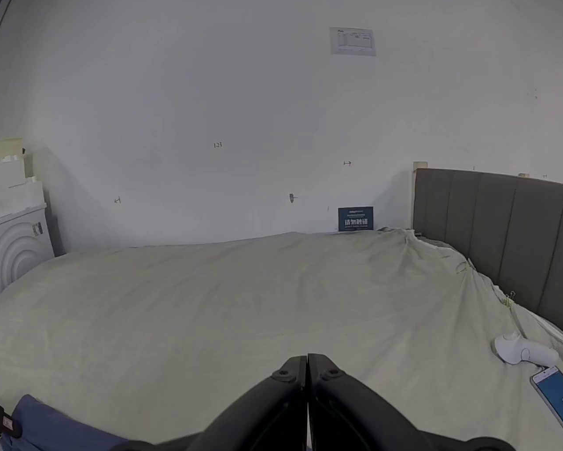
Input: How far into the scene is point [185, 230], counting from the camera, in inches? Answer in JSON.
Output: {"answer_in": 49.2}
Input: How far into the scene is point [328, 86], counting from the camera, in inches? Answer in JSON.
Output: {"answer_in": 41.7}
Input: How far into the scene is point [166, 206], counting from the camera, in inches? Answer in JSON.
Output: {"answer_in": 48.4}
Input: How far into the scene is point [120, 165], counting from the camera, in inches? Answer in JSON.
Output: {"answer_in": 47.0}
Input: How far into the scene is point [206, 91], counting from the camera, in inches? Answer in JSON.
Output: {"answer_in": 43.0}
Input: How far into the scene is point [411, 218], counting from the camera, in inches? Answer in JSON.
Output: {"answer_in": 44.8}
